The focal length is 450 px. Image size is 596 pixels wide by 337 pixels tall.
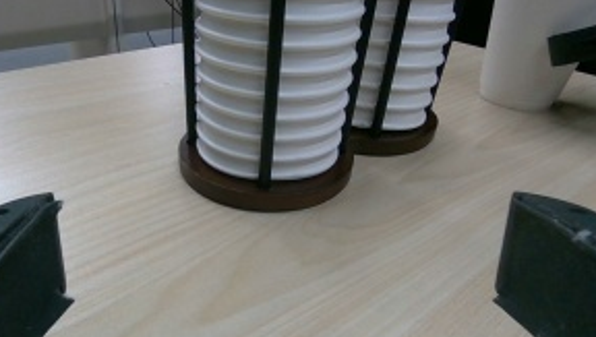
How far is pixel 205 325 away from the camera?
0.553 ft

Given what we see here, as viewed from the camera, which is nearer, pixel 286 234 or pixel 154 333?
pixel 154 333

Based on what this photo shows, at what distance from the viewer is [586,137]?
0.365 meters

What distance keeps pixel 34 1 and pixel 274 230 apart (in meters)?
1.472

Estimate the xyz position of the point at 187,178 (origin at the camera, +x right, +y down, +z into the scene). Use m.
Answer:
(-0.063, 0.006, 0.251)

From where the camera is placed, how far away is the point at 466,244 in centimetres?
23.2

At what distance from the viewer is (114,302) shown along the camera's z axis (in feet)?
0.564

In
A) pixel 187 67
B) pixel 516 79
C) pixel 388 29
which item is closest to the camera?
pixel 187 67

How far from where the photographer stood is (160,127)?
31.3 centimetres

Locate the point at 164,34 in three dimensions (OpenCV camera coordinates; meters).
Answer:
(-0.517, -0.519, 1.691)

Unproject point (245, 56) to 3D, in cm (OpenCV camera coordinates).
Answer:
(-2.5, -5.2, 20.8)

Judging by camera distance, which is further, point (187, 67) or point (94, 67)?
point (94, 67)

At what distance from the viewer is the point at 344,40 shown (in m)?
0.216

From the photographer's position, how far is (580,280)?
0.249 ft

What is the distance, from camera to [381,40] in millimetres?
276

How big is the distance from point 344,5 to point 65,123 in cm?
21.2

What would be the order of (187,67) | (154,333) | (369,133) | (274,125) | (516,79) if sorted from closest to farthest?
(154,333) < (274,125) < (187,67) < (369,133) < (516,79)

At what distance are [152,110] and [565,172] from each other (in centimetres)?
28.9

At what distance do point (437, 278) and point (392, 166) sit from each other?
10.1 cm

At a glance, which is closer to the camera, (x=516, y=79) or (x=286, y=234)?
(x=286, y=234)

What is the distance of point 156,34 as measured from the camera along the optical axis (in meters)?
1.665

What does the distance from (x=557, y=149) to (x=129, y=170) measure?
0.967 ft

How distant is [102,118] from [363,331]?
9.39 inches
